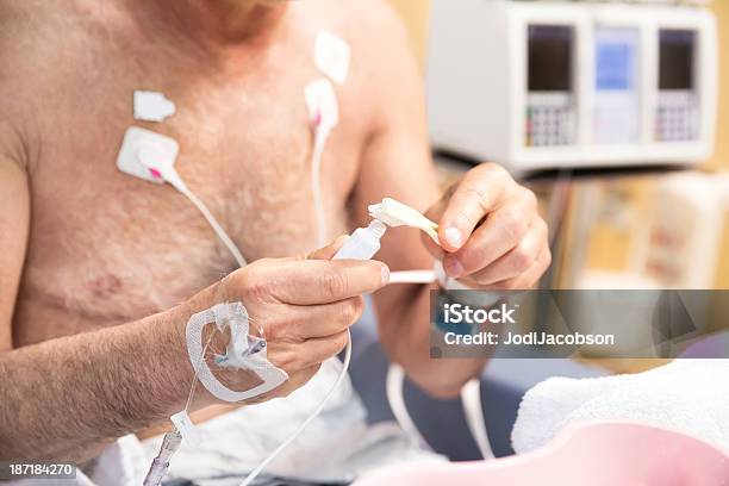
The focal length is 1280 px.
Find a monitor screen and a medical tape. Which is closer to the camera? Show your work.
Monitor screen: at (550, 58), depth ≈ 208.9 cm
Medical tape: at (234, 354), depth ≈ 95.3 cm
Depths: 95.3 < 208.9
Answer: medical tape
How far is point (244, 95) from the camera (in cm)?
116.5
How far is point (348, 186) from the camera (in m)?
1.272
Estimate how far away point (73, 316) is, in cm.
110.3
